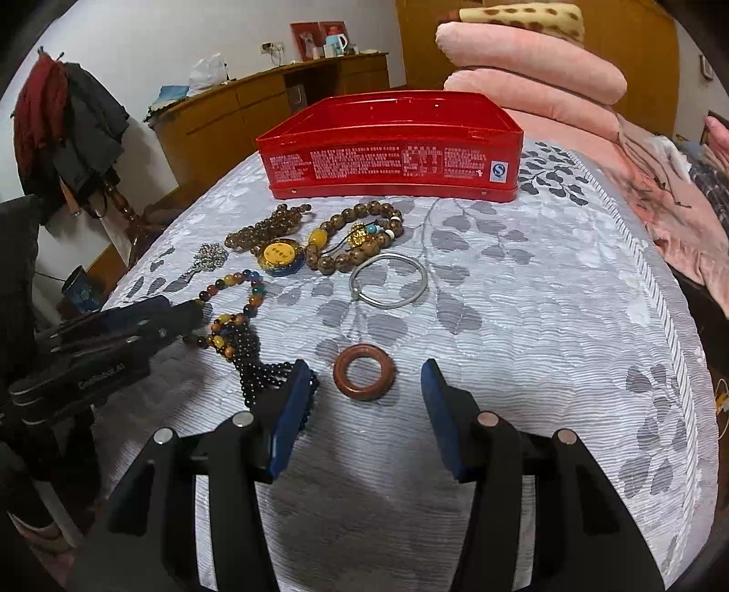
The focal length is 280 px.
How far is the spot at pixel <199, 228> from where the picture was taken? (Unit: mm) 259 mm
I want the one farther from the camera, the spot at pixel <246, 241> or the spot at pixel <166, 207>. the spot at pixel <166, 207>
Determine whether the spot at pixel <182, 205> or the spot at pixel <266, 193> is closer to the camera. the spot at pixel <266, 193>
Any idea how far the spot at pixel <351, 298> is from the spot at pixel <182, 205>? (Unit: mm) 1934 mm
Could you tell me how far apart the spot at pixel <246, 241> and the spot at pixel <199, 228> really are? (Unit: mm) 103 mm
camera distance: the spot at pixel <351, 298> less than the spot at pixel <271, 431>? no
